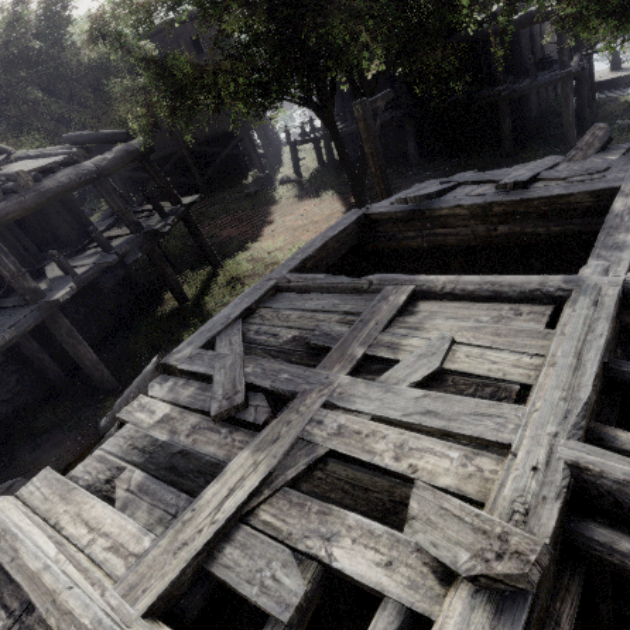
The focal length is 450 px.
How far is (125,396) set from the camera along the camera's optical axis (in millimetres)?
7886

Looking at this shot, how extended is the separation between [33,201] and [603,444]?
13031mm

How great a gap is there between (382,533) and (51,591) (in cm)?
253

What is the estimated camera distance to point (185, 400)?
5238 mm

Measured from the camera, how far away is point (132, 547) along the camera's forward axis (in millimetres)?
3573

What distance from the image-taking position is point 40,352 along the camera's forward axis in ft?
42.2

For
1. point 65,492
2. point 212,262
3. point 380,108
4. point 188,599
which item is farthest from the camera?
point 212,262

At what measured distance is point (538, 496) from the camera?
2.71 meters

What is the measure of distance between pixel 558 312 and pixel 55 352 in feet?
45.2

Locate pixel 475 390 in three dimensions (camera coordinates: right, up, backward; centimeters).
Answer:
(139, -66, -381)

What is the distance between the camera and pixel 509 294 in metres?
4.71

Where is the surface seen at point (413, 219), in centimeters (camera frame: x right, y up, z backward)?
(175, 167, -790)

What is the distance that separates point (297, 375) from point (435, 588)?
8.35 ft

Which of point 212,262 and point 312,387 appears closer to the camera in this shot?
point 312,387

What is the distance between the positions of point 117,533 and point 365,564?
2.15 m

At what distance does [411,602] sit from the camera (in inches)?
101

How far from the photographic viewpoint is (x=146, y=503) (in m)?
4.09

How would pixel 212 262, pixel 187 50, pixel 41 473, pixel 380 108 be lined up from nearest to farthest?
pixel 41 473 < pixel 380 108 < pixel 212 262 < pixel 187 50

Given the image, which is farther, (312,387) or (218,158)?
(218,158)

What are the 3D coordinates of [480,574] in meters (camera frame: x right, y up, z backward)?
(0.90, -1.41, -2.36)

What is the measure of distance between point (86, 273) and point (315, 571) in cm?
1166

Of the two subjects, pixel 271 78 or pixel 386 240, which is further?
pixel 271 78

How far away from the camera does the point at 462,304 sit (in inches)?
196
